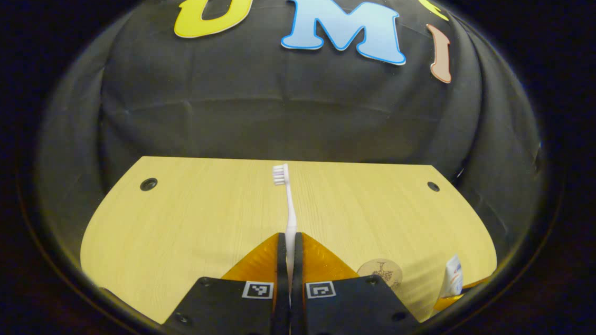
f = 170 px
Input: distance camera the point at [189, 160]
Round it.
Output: ~45 cm
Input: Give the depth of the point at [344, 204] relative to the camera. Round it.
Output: ~38 cm
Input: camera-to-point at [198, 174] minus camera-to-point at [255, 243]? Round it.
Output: ~14 cm
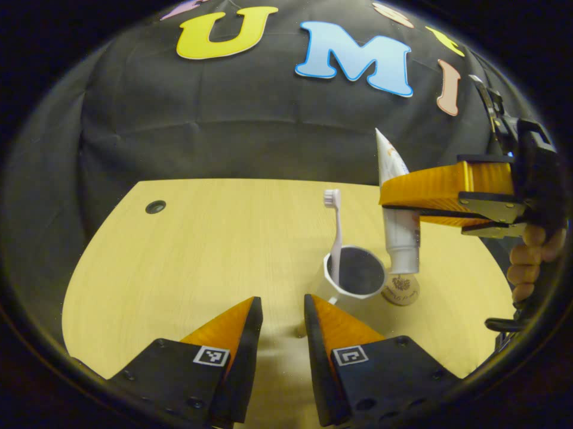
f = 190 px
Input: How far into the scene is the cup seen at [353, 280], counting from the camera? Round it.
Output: ~25 cm
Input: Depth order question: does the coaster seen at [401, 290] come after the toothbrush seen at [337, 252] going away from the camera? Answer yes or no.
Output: Yes
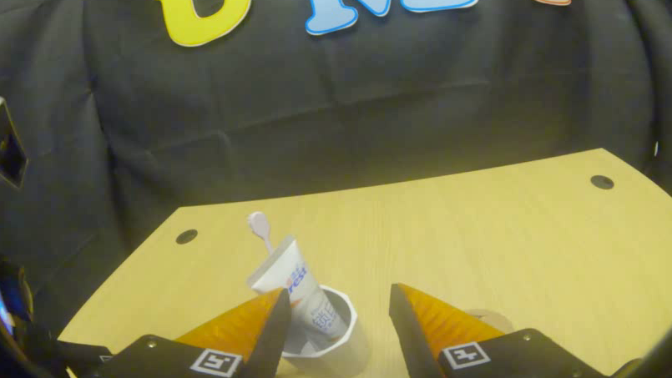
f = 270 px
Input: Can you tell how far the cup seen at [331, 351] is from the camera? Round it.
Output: ~14 cm
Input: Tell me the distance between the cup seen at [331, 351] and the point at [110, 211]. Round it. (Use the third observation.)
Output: ~90 cm
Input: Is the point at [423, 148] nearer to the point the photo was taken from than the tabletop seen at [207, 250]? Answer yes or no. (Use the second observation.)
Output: No
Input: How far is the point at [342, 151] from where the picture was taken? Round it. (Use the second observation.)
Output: ~58 cm
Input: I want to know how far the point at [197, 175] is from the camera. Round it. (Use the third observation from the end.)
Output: ~39 cm
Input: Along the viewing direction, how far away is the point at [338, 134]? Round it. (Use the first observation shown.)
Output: ~53 cm
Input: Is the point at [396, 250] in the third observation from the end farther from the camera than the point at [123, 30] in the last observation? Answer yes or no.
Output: No
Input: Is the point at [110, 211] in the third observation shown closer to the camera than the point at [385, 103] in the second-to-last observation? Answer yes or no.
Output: No
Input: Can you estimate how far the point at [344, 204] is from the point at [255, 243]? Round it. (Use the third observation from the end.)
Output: ~23 cm
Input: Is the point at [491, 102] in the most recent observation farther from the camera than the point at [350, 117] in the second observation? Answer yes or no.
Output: No
